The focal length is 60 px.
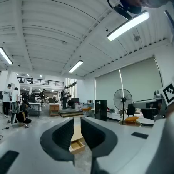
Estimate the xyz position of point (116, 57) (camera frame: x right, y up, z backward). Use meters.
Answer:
(1.412, 1.380, -2.529)

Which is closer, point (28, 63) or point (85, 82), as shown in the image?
point (28, 63)

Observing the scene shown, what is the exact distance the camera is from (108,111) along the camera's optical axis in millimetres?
3015

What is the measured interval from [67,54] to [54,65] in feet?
3.90

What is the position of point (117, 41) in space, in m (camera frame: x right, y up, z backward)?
(1.103, 1.521, -1.610)

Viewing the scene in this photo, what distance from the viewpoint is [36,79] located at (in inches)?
183.10

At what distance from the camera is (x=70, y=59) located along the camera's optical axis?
2384mm

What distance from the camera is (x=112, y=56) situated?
247.5 centimetres

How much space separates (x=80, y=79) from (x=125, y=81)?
10.821ft

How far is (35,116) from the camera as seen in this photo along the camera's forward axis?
2.31 meters

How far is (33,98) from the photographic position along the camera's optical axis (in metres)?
2.78

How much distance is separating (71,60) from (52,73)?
1900 mm

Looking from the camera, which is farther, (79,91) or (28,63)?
(79,91)

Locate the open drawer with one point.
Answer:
[78, 144]

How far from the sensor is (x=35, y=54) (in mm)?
1646

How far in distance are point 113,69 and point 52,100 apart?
4.09 metres

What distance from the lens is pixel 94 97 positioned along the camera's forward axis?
154.58 inches

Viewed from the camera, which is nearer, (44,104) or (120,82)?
(120,82)
